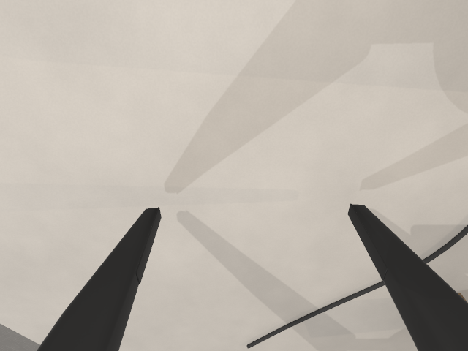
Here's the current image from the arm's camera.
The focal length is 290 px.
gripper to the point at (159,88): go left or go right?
left
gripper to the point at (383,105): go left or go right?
right
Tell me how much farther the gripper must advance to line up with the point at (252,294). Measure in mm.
12 millimetres
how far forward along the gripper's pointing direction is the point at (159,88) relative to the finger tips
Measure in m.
0.013 metres
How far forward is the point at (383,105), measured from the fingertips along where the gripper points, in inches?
0.5 inches
